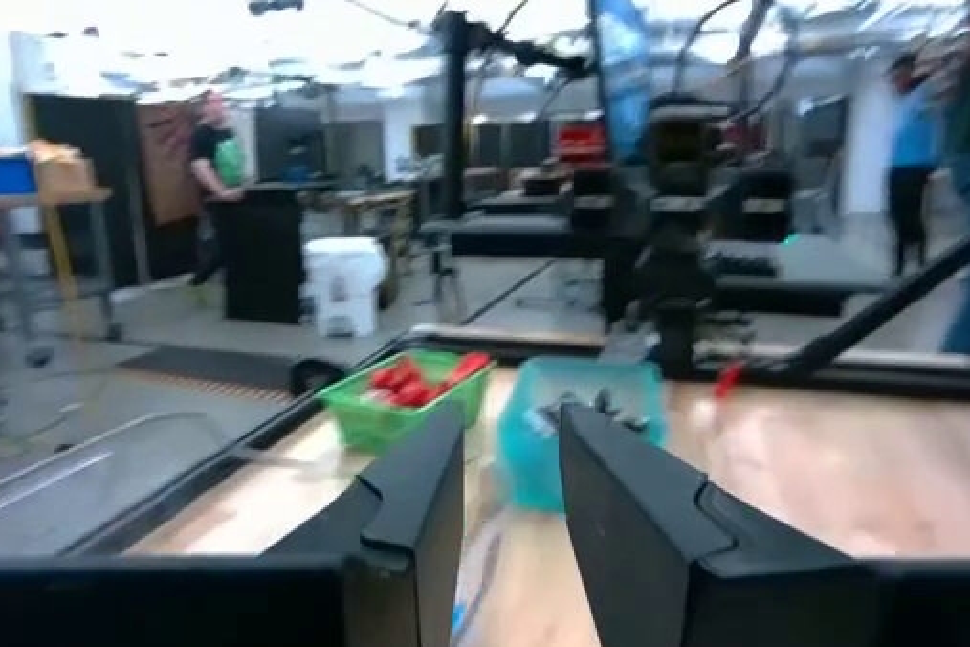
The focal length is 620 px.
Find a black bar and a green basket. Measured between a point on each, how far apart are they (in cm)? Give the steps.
Black bar: at (454, 18), depth ≈ 111.7 cm
Green basket: at (372, 422), depth ≈ 55.9 cm
Difference in the image plane ≈ 64.1 cm
Depth difference = 111.7 − 55.9 = 55.8 cm
Straight-line distance = √(difference in the image plane² + depth difference²) = √(64.1² + 55.8²) = 85.0 cm
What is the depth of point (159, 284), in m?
5.182
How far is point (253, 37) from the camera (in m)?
4.718
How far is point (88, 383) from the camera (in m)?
3.402
